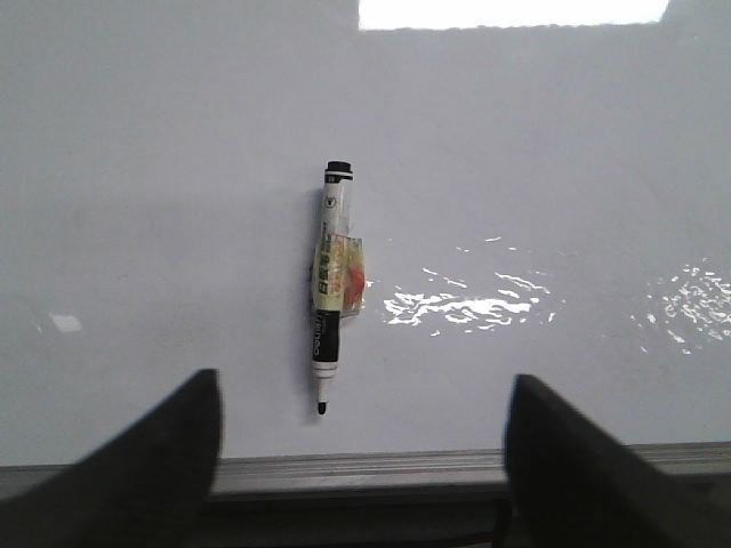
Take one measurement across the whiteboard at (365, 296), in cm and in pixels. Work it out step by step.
Actual size ≈ 24.2 cm
Edges: (365, 33), (365, 453)
Size in the image = 453 - 33 = 420 px
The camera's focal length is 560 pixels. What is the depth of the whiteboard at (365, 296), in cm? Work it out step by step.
Depth = focal length · actual size / size in the image = 560 · 24.2 / 420 = 32.3 cm
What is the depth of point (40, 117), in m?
0.313
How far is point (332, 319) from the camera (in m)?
0.300
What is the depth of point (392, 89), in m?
0.329
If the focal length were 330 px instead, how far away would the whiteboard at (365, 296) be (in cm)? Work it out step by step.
Depth = focal length · actual size / size in the image = 330 · 24.2 / 420 = 19.0 cm
